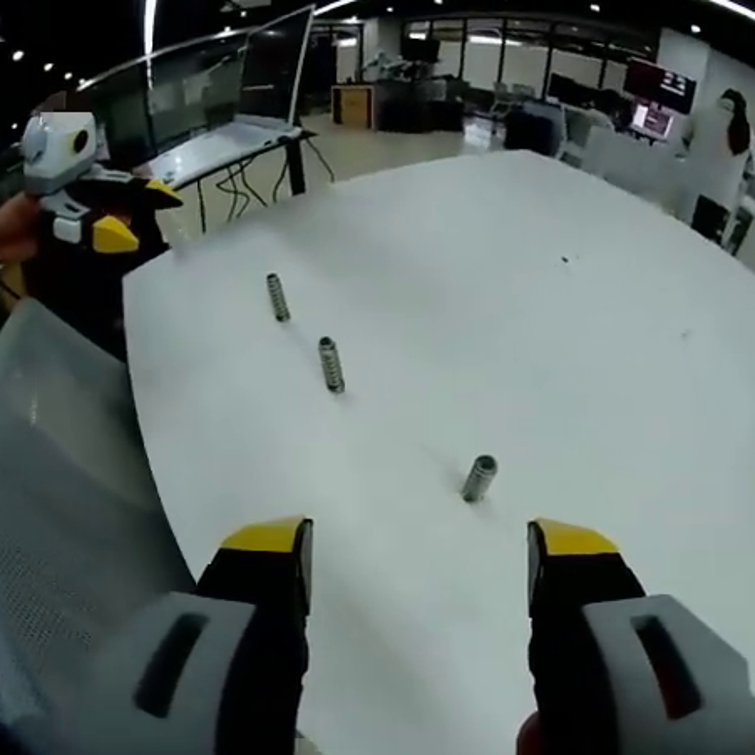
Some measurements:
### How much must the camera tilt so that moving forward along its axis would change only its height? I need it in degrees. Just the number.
40

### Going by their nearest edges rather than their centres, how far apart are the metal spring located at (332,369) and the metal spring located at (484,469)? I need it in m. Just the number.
0.14

